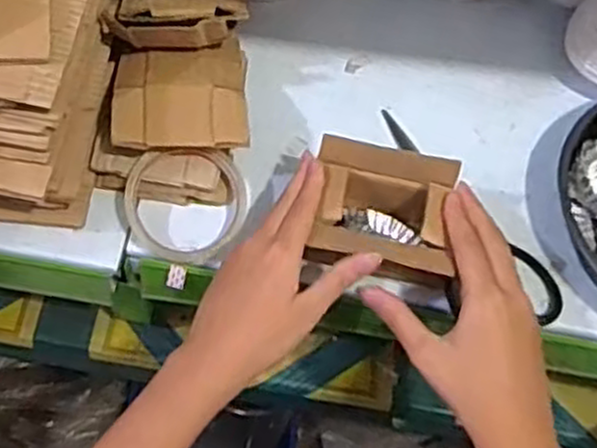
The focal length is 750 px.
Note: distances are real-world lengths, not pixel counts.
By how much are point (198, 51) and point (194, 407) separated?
0.274m

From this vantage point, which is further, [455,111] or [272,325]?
[455,111]

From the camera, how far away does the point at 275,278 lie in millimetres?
477

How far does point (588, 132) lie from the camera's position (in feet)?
1.995

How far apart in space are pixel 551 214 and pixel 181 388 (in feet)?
1.019

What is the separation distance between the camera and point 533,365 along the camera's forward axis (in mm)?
485

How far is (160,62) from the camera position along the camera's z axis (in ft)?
1.856

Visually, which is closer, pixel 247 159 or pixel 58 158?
pixel 58 158

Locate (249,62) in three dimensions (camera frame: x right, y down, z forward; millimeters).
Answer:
(-44, -140, 640)

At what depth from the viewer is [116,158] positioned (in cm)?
56.0

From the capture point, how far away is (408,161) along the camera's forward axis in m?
0.536

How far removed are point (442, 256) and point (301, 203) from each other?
3.79 inches

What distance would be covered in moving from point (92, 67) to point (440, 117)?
11.17 inches

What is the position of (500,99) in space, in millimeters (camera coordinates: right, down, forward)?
(162, -105, 654)

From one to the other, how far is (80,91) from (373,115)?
241 millimetres

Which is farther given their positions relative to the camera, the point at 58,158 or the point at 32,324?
the point at 32,324

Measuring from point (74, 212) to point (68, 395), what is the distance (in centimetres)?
43.8

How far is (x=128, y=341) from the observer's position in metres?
0.666

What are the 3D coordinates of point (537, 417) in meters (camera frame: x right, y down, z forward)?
(0.133, 0.110, 0.476)

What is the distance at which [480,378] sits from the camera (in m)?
0.474

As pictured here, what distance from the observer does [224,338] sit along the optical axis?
0.474 meters
